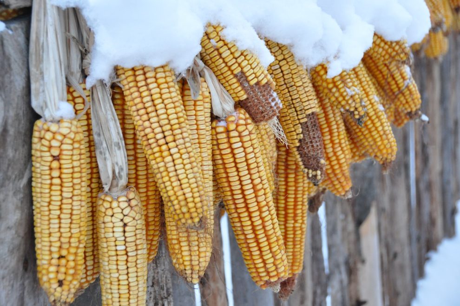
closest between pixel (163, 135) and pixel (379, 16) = pixel (163, 135)
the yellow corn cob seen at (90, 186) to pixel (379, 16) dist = 0.434 metres
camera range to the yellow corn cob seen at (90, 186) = 0.638 metres
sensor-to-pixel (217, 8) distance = 0.659 metres
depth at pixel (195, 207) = 0.616 metres
